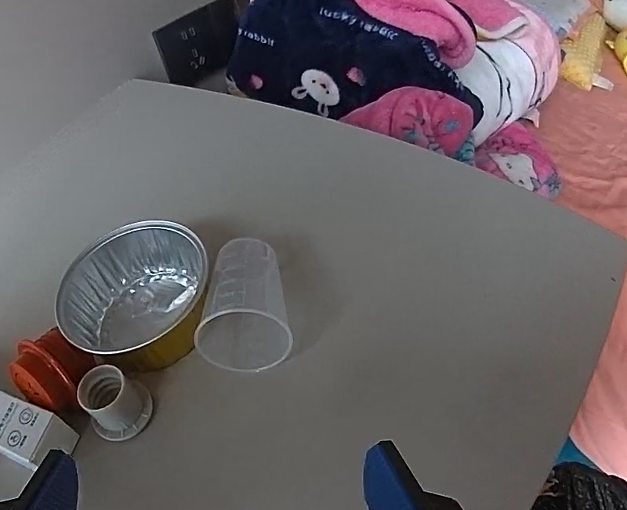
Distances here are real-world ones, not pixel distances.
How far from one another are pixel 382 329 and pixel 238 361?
72mm

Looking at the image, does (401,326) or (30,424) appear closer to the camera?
(30,424)

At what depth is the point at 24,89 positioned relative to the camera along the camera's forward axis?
1.268 feet

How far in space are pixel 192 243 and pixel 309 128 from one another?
0.529ft

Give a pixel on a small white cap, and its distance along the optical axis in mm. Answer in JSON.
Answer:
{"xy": [117, 404], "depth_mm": 186}

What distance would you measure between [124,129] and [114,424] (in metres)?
0.295

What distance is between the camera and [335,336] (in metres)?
0.230

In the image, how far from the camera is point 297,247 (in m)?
0.273

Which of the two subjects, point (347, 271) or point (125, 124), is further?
point (125, 124)

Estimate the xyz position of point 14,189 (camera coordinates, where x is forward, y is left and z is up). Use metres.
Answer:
(0.368, 0.261, 0.068)

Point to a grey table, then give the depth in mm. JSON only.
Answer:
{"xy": [378, 314], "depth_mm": 236}

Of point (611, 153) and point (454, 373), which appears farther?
point (611, 153)

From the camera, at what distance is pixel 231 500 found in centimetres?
17.8

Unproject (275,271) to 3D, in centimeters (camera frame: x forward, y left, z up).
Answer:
(23.0, 1.8, -0.8)

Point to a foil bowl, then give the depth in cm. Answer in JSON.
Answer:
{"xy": [132, 294], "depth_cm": 26.3}

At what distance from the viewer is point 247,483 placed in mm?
183

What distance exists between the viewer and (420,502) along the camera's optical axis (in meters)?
0.086

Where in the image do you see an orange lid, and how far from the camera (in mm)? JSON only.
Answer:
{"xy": [45, 365], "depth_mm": 189}

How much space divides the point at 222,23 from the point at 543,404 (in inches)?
21.28

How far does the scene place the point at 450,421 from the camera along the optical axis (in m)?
0.194

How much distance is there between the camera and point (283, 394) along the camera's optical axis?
8.29 inches
